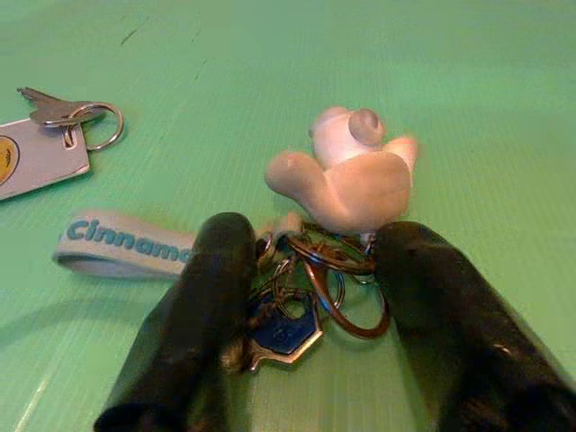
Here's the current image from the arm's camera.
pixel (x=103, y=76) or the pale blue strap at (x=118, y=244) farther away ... pixel (x=103, y=76)
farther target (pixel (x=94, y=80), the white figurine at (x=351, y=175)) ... pixel (x=94, y=80)
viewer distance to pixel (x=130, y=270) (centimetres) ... 9.7
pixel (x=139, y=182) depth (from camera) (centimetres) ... 12.3
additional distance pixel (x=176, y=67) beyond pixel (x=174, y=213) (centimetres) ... 6.4
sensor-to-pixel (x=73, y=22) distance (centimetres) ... 21.9
